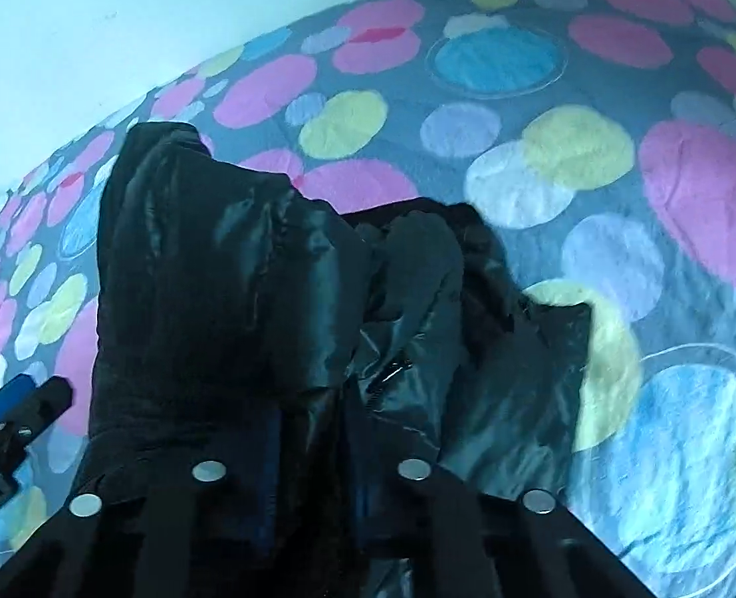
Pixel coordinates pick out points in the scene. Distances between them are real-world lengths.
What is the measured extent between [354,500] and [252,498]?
0.020m

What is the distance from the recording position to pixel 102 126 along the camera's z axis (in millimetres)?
671

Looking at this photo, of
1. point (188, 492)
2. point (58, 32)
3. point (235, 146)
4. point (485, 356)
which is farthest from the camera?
point (58, 32)

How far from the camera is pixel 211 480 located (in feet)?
0.223

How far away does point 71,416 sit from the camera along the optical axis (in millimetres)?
311

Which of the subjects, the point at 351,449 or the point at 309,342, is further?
the point at 309,342

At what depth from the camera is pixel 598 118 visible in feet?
0.948

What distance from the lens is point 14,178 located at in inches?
30.79

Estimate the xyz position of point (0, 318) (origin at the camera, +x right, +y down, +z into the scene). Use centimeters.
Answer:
(-59.4, 3.8, 46.2)

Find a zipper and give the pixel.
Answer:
(391, 375)

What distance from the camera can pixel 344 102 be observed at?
41.0cm

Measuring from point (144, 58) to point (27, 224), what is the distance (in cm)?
41.5

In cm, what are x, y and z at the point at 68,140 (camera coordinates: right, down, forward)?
(-70.9, -38.7, 72.8)

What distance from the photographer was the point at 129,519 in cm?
5.7

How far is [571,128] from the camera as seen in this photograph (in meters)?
0.294

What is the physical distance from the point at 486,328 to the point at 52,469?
1.302ft

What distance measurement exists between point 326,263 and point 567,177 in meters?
0.237

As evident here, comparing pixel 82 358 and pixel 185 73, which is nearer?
pixel 82 358
